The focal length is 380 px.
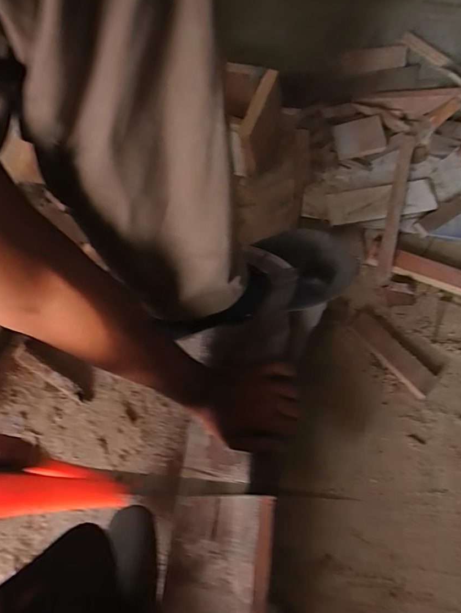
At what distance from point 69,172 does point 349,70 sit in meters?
0.636

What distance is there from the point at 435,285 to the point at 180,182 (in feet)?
1.674

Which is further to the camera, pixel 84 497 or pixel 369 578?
pixel 369 578

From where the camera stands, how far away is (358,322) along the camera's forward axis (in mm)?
594

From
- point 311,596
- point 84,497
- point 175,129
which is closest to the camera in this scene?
point 175,129

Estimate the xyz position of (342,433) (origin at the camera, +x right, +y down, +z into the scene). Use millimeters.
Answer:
(164, 186, 560)

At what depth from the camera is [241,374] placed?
0.461 m

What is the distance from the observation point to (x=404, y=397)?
1.876ft

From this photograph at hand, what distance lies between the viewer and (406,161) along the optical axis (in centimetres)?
66.7

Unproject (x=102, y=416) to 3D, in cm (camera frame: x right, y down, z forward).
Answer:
(-19.2, 16.4, 56.8)

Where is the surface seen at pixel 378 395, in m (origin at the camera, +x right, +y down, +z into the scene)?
(0.223, 0.134, 0.575)

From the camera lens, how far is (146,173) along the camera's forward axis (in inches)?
9.53

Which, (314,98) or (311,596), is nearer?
(311,596)

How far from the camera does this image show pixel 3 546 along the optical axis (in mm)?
525

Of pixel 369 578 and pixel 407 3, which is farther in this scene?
pixel 407 3

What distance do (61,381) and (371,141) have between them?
2.064 ft

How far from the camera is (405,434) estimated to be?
0.562m

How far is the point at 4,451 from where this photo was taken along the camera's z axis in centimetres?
26.3

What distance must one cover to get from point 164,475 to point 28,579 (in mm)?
195

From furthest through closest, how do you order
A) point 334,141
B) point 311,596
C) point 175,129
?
point 334,141 > point 311,596 > point 175,129

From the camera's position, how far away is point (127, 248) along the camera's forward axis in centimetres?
32.6

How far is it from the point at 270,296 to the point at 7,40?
1.142ft

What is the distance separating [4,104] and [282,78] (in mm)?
621
